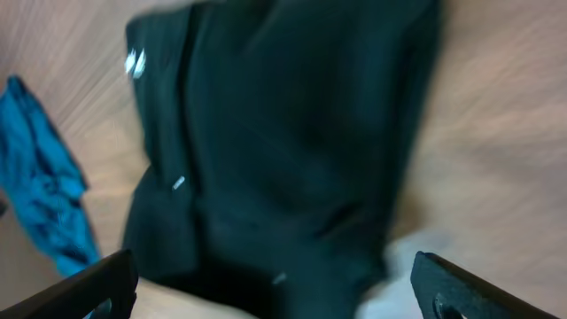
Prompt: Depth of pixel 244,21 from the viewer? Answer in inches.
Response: In this image, the depth of pixel 244,21 is roughly 6.8 inches.

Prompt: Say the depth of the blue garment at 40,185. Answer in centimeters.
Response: The estimated depth of the blue garment at 40,185 from the camera is 50.0 centimeters.

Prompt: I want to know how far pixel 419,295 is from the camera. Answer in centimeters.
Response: In camera coordinates, pixel 419,295 has a depth of 9.1 centimeters.

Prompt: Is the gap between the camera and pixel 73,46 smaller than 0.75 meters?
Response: yes

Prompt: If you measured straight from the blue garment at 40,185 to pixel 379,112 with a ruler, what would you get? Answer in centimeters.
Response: The distance separating the blue garment at 40,185 and pixel 379,112 is roughly 59.1 centimeters.

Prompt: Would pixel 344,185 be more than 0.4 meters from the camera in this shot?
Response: no

